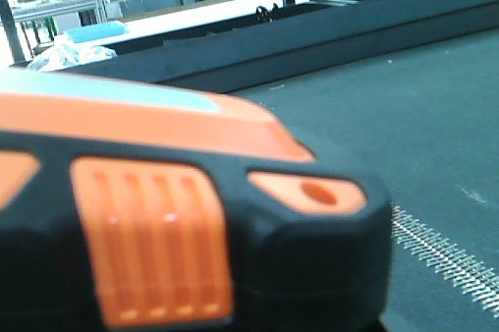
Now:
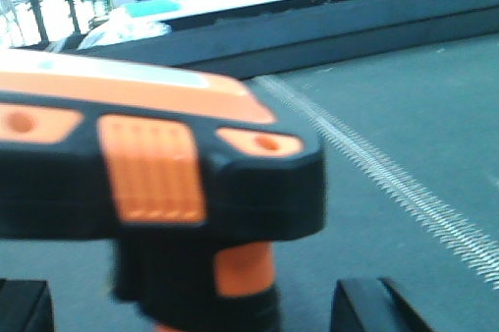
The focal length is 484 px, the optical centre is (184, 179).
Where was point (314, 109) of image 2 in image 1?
hidden
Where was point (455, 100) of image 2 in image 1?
[413, 111]
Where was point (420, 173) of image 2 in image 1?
[392, 190]
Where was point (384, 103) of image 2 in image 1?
[343, 118]
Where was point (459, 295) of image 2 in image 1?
[457, 328]
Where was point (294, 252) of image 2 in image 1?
hidden
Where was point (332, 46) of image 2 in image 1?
[283, 62]
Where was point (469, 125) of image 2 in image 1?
[431, 135]
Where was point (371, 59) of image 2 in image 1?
[323, 73]
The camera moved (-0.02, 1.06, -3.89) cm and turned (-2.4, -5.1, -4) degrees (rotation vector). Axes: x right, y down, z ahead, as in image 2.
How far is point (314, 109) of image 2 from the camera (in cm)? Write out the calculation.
In image 1: hidden, so can't triangulate
Depth by eye ≈ 58.8 cm
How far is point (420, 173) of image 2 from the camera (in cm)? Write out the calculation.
In image 1: (392, 190)
Lens distortion: small
Corrected for the turn = (392, 190) rotated by (2.4, 5.1, 4) degrees = (444, 186)
Disparity in x = 444 − 420 = 24 px
Pixels from centre = 444 − 184 = 260 px
Depth = (focal length × move right − pixels from centre × move ahead) ÷ disparity = (484 × (-0.02) − 260 × (-3.89)) ÷ 24 = (-9.68 − (-1011.4)) ÷ 24 = 1001.72 ÷ 24 = 41.7 cm
